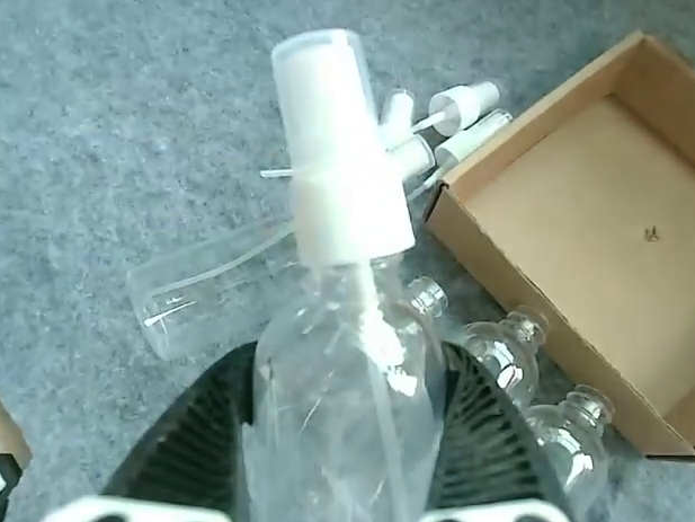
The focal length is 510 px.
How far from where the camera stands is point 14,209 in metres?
0.246

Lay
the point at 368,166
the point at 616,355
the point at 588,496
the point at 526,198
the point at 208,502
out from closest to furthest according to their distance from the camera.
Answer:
the point at 208,502
the point at 368,166
the point at 588,496
the point at 616,355
the point at 526,198

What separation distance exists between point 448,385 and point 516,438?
0.022 meters

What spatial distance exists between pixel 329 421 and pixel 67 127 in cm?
23.5

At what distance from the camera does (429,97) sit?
0.286 metres

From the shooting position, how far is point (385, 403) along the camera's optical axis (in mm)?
103

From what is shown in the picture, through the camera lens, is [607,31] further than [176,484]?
Yes

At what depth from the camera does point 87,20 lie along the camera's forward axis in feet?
0.958

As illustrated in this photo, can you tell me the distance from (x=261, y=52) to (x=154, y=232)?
122 millimetres

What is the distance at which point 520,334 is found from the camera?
21.2 cm

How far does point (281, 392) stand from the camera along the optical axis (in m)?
0.107

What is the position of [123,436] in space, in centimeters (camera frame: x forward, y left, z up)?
(21.2, 9.2, -7.2)

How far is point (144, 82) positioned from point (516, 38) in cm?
21.7

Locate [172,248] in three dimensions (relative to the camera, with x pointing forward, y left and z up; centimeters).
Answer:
(24.4, 8.3, 0.6)

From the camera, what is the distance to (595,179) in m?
0.270

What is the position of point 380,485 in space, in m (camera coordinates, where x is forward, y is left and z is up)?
(0.106, -0.007, -0.047)

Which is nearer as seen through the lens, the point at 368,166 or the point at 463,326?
the point at 368,166

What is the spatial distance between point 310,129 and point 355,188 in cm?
1.5

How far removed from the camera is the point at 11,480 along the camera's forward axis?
203 mm

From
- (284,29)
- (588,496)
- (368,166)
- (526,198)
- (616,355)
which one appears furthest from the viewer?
(284,29)

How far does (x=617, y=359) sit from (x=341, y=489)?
0.179 metres

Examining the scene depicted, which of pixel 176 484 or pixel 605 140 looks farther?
pixel 605 140

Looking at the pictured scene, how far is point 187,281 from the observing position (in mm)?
238
